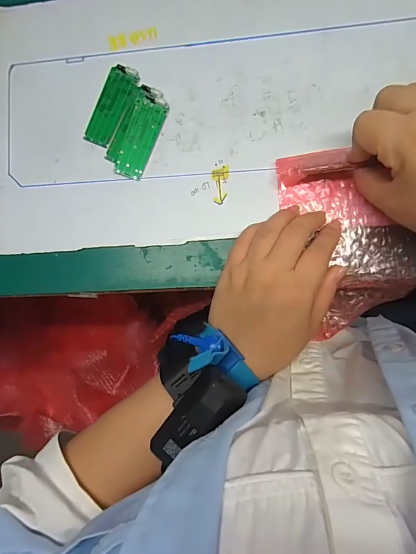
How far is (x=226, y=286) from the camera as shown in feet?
0.865

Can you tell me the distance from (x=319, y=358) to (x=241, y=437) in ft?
0.445

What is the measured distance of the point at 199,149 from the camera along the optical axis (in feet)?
0.987

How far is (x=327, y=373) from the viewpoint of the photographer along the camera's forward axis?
266mm

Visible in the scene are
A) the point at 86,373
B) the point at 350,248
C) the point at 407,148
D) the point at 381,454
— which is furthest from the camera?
the point at 86,373

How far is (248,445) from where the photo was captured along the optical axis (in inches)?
6.50

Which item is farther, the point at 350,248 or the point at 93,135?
the point at 93,135

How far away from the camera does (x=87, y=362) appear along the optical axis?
879 mm

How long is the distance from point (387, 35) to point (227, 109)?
141 millimetres

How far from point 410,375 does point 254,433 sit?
104mm

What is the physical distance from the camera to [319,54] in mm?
291

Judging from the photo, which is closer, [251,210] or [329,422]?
[329,422]

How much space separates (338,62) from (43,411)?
3.133 ft

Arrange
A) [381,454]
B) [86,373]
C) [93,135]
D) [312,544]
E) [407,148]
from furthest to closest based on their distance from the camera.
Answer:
[86,373] > [93,135] > [407,148] > [381,454] > [312,544]

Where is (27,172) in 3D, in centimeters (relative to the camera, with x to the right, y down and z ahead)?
(-16.8, -9.8, 31.9)

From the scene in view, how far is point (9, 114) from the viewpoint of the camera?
1.059 feet

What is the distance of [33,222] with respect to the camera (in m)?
0.314

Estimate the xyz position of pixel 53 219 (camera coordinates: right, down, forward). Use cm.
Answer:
(-14.0, -5.2, 31.1)

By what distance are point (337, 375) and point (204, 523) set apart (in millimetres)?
165

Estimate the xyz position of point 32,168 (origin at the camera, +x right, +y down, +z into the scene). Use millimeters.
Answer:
(-163, -101, 318)

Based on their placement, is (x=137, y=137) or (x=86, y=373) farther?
(x=86, y=373)

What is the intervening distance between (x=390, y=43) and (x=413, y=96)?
0.105 metres

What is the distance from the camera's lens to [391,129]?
205 mm
